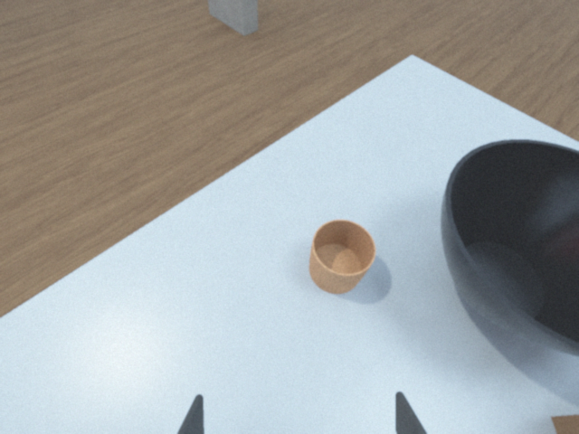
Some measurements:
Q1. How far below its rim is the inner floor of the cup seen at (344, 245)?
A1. 0.039 meters

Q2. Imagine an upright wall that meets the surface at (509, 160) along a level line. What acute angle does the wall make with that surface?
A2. 20°

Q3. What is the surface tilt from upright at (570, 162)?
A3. 13°

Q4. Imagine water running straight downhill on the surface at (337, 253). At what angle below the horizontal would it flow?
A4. 0°

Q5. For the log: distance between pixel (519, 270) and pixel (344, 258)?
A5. 0.165 meters

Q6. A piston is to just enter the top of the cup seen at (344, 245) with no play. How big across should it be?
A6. 0.050 meters

